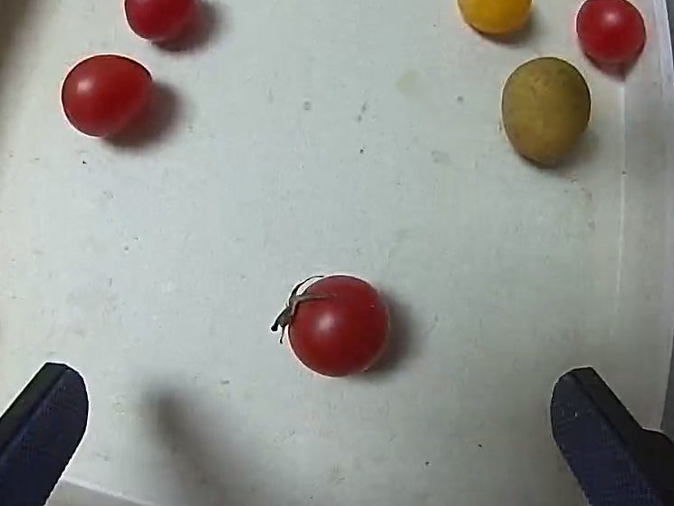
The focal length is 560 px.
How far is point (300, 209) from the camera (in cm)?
14.3
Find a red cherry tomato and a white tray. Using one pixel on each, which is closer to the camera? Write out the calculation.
Red cherry tomato: at (333, 318), depth ~ 11.8 cm
White tray: at (333, 131), depth ~ 14.7 cm
Comparison: 11.8 < 14.7
Closer: red cherry tomato
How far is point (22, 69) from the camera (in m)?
0.15
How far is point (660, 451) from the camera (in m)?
0.07
